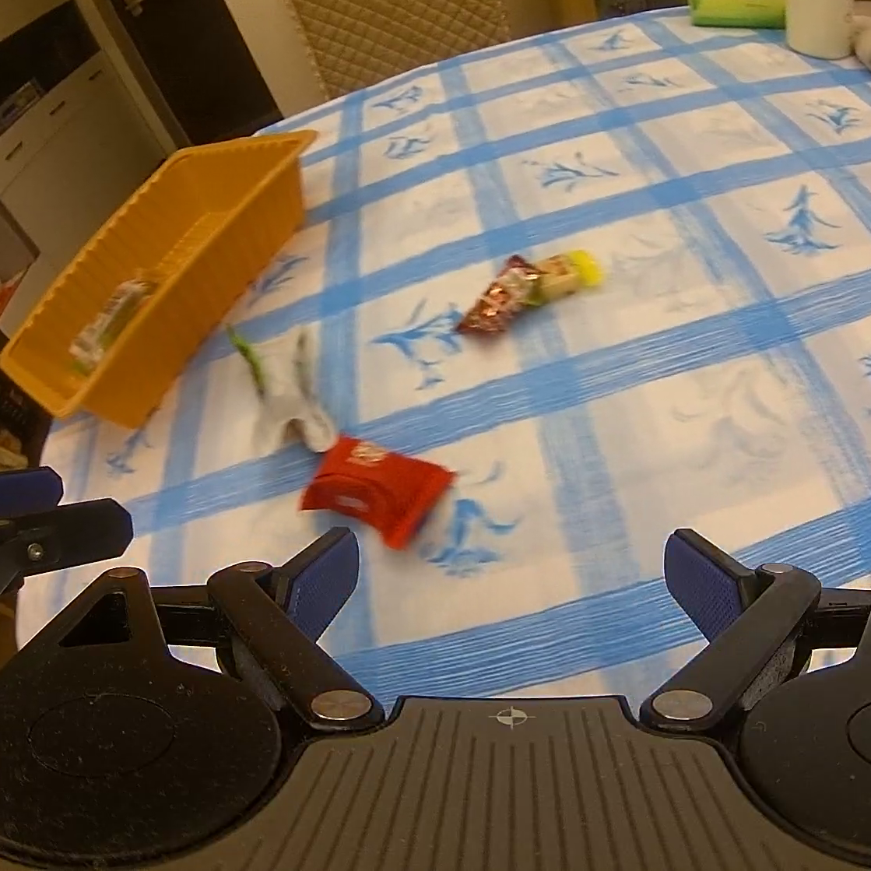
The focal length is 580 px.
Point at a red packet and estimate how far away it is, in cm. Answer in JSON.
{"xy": [367, 482], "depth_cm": 24.1}
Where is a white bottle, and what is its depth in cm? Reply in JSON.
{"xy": [821, 22], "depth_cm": 40.0}
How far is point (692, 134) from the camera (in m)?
0.381
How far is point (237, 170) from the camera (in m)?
0.442
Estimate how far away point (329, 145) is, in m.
0.514
